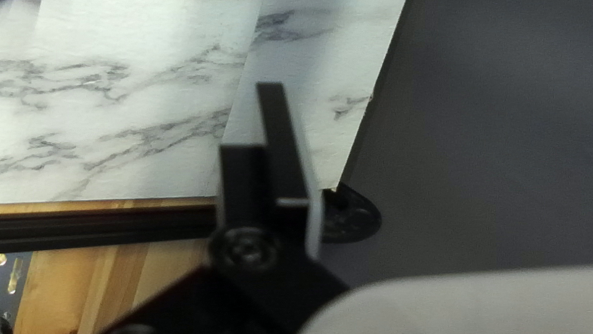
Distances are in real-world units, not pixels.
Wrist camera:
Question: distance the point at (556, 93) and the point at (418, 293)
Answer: Best guess: 55.9 centimeters.

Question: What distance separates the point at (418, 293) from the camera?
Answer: I'd estimate 8.0 centimeters.

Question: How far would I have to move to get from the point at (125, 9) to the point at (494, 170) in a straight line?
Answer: Around 32.6 centimeters.

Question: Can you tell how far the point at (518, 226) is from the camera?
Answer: Somewhere near 63.3 centimeters.

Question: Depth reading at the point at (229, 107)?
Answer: The depth is 59.0 centimeters.

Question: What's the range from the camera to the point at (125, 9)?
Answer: Looks like 48.9 centimeters.

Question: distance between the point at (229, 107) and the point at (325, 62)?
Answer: Approximately 9.7 centimeters.

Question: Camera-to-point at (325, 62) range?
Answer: Close to 63.6 centimeters.

